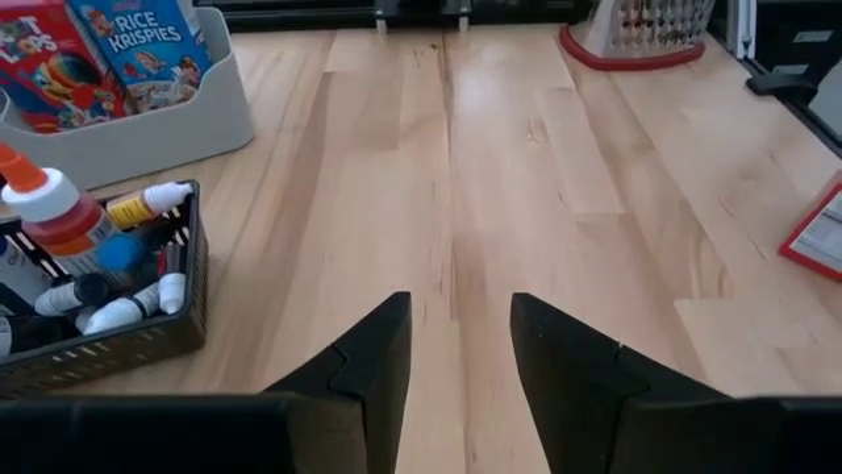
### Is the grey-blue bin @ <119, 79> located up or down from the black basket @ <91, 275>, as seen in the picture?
up

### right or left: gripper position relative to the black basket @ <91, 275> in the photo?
right

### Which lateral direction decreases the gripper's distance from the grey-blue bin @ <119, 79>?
left

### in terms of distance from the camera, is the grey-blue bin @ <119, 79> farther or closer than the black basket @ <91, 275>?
farther

